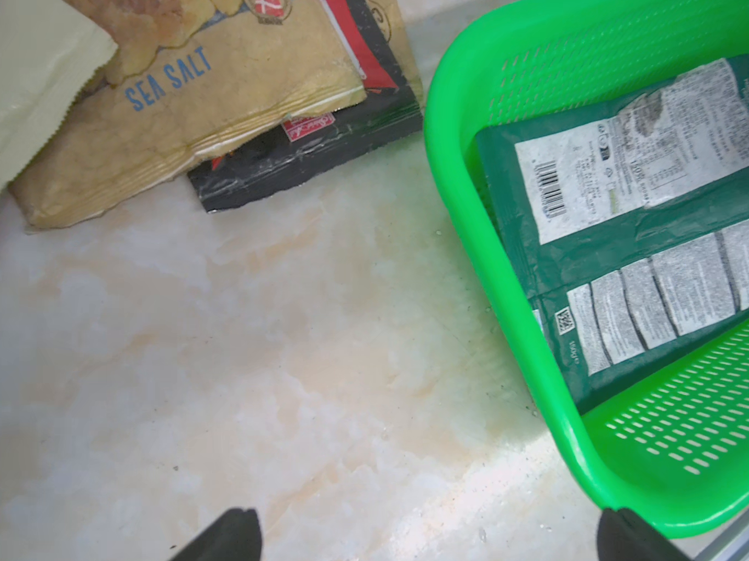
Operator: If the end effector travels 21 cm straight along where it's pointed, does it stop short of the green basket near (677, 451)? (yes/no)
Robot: no
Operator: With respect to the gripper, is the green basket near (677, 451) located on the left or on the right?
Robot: right
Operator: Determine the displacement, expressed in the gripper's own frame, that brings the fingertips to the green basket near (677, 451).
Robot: right by 15.1 cm; down by 7.8 cm; forward by 9.4 cm
